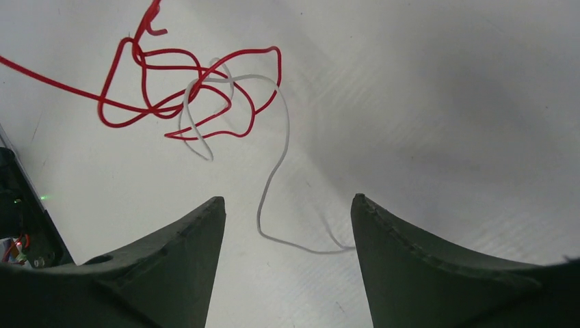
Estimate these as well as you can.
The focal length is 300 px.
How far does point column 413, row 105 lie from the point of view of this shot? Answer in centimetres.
16cm
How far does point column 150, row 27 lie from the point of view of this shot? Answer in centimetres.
26cm
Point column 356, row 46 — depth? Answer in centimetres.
17cm
